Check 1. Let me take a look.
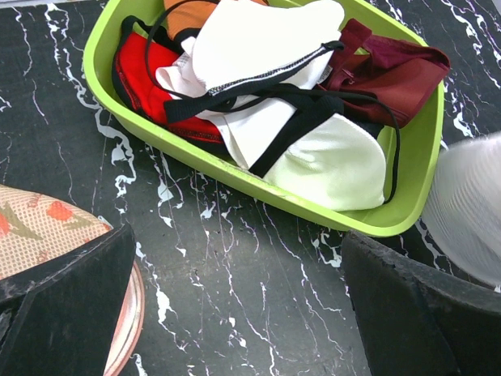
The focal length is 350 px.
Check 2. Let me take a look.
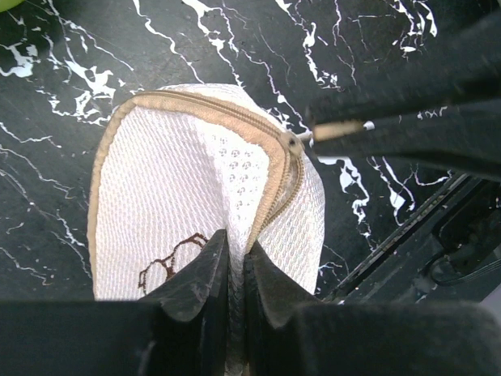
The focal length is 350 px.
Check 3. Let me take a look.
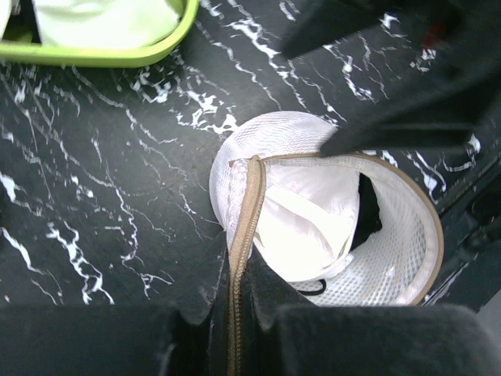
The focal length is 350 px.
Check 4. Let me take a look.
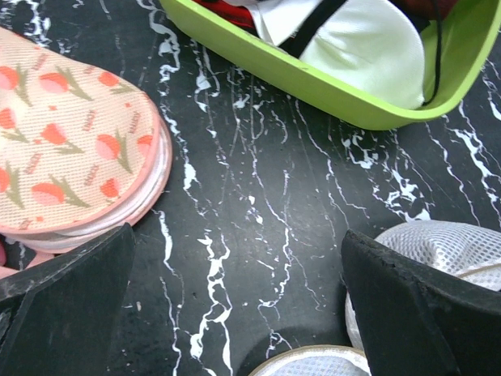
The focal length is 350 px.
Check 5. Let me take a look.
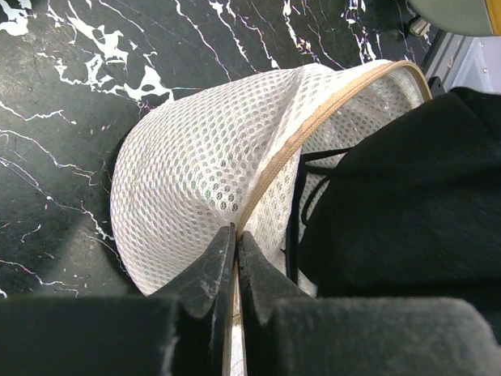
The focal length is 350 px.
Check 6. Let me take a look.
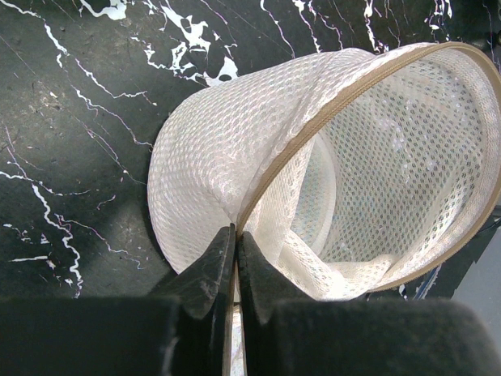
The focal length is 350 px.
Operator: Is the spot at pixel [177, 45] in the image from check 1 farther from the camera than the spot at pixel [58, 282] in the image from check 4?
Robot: Yes
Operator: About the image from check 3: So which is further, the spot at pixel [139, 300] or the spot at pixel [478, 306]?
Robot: The spot at pixel [478, 306]
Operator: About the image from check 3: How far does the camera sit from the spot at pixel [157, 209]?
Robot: ~38.8cm
